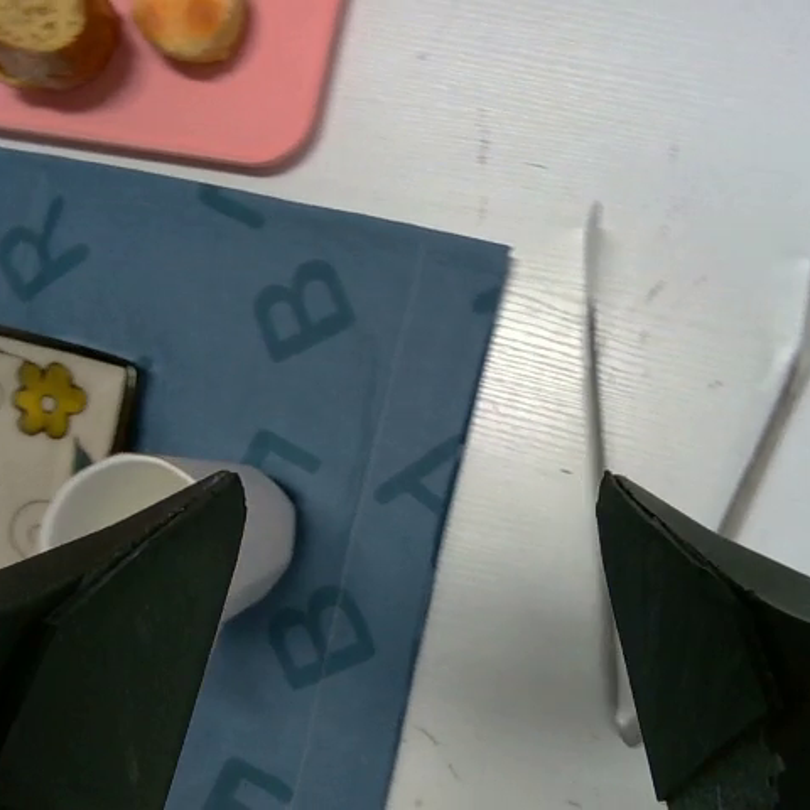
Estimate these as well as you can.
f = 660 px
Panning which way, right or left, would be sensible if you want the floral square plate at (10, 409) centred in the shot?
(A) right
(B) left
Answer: (B) left
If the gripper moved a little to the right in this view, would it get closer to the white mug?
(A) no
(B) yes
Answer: (A) no
